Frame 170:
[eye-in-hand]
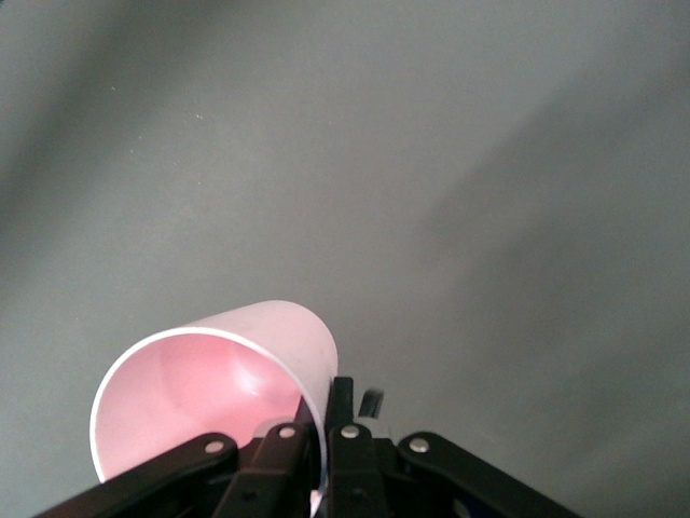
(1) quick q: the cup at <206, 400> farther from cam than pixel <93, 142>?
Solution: No
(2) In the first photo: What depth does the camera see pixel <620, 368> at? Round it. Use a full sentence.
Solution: The camera sees pixel <620, 368> at a depth of 57cm.
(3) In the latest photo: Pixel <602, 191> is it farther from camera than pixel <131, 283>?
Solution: No
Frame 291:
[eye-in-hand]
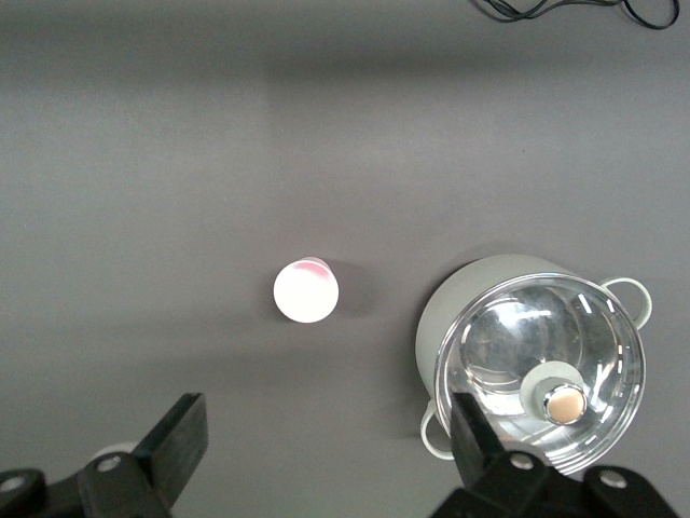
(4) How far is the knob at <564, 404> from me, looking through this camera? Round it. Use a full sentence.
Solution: As far as I can tell, the knob at <564, 404> is 41cm from the camera.
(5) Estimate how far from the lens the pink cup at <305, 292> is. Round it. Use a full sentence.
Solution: The pink cup at <305, 292> lies at roughly 49cm from the camera.
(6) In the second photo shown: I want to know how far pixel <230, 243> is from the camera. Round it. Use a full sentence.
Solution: From where the picture was taken, pixel <230, 243> is about 57cm away.
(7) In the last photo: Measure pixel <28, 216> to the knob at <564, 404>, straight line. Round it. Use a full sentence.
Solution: The distance from pixel <28, 216> to the knob at <564, 404> is 70cm.
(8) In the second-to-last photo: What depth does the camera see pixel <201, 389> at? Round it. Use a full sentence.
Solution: Pixel <201, 389> sits 16cm from the camera.
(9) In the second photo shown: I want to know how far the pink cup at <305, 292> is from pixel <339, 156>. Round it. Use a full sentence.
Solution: The actual distance between the pink cup at <305, 292> and pixel <339, 156> is close to 19cm.
